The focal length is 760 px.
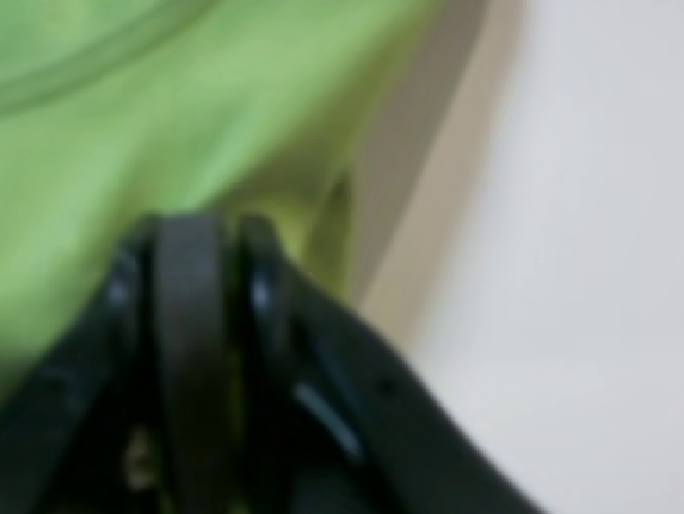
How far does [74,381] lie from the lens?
0.259 feet

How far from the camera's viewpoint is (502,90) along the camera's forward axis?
0.592 feet

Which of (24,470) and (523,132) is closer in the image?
(24,470)

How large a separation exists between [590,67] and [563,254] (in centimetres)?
4.5

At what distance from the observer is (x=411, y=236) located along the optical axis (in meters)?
0.168

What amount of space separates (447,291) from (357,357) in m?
0.078

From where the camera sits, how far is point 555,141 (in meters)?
0.176

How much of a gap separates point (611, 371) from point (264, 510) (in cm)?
8.7

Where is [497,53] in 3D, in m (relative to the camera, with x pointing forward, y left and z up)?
(0.184, -0.034, 0.045)

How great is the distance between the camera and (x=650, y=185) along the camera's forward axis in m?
0.173

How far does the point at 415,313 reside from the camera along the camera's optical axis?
161 mm

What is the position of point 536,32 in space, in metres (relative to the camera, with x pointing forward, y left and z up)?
(0.186, -0.042, 0.050)

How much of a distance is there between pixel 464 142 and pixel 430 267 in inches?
1.19

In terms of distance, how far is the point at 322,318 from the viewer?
0.095 m

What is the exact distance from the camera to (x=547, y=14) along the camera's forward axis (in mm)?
188

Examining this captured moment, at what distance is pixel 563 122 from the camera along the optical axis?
0.584 feet

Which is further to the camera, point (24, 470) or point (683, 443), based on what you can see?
point (683, 443)

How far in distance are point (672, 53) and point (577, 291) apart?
60 millimetres

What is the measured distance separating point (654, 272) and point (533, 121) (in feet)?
0.135

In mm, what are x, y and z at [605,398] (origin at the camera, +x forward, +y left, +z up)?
(156, -50, -28)
